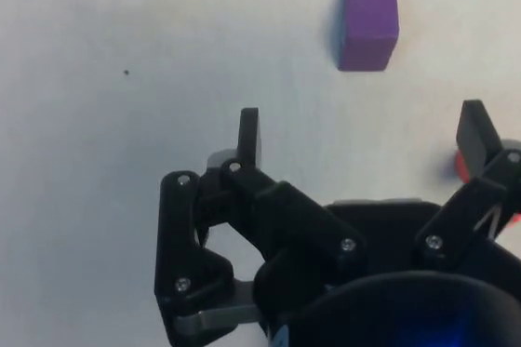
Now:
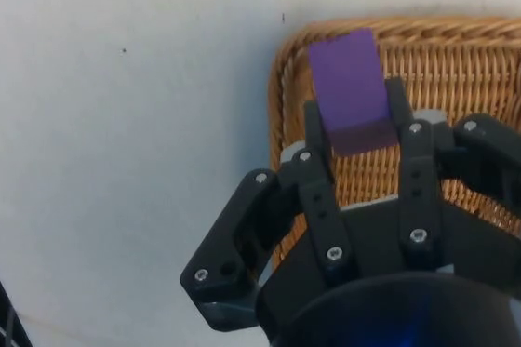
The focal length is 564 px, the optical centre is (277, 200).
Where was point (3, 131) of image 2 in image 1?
out of view
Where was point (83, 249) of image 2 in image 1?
out of view
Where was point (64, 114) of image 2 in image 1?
[108, 341]
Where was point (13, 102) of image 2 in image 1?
[62, 332]
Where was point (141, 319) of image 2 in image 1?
out of view
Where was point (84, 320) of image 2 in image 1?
out of view
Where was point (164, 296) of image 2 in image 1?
out of view
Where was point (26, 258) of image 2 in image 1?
out of view
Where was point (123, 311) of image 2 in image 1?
out of view
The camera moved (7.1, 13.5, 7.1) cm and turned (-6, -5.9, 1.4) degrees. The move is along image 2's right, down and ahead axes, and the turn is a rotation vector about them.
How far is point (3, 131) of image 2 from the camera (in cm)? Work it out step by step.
In image 1: out of view, so can't triangulate
Depth by eye ≈ 44.4 cm
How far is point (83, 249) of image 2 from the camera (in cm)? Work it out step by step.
In image 1: out of view, so can't triangulate
Depth by eye ≈ 51.9 cm
